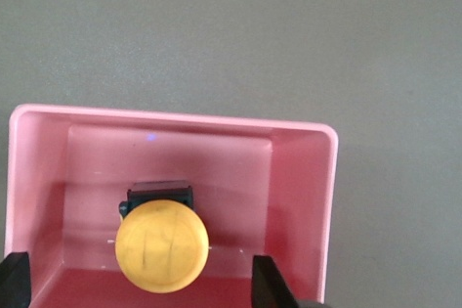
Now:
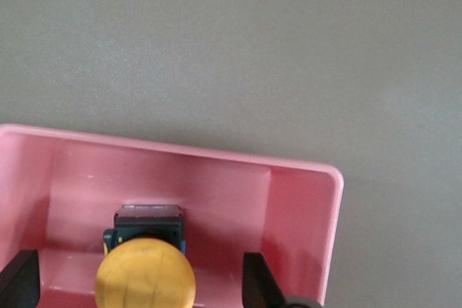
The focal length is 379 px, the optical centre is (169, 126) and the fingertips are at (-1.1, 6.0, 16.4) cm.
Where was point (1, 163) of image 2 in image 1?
[22, 143]
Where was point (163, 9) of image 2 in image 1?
out of view
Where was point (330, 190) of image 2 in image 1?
[326, 149]
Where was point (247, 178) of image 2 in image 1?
[250, 150]
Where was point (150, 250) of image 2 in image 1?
[164, 209]
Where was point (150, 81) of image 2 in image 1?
[153, 65]
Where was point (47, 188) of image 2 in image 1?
[62, 173]
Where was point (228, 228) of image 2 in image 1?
[234, 200]
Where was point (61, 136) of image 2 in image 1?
[75, 114]
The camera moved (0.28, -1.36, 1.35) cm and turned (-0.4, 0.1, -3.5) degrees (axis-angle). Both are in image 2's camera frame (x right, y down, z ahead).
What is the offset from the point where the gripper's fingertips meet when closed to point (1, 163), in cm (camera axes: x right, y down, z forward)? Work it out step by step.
In image 1: (22, 143)
Lens distortion: small
With the camera's turn undone = (22, 143) rotated by (0.4, -0.1, 3.5) degrees = (21, 131)
Parallax in y = 131 − 163 = -32 px
Pixels from centre = 131 − 126 = 5 px
Depth = (focal length × move down − pixels from centre × move ahead) ÷ parallax = (379 × (-1.36) − 5 × 1.35) ÷ (-32) = (-515.44 − 6.75) ÷ (-32) = -522.19 ÷ (-32) = 16.3 cm
Right of the camera = (x − centre x) × depth ÷ focal length = (1 − 169) × 16.3 ÷ 379 = -7.2 cm
Down from the camera = (y − centre y) × depth ÷ focal length = (163 − 126) × 16.3 ÷ 379 = 1.6 cm
From the fingertips = (right, down, depth) − fingertips = (-7.2, 1.6, 16.3) − (-1.1, 6.0, 16.4) = (-6.1, -4.4, -0.1) cm
Between the fingers? no
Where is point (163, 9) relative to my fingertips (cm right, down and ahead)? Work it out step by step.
In image 1: out of view, so can't triangulate
Estimated depth ≈ 21.9 cm
Right of the camera = (x − centre x) × depth ÷ focal length = (163 − 169) × 21.9 ÷ 379 = -0.3 cm
Down from the camera = (y − centre y) × depth ÷ focal length = (9 − 126) × 21.9 ÷ 379 = -6.8 cm
From the fingertips = (right, down, depth) − fingertips = (-0.3, -6.8, 21.9) − (-1.1, 6.0, 16.4) = (0.8, -12.8, 5.5) cm
Between the fingers? no
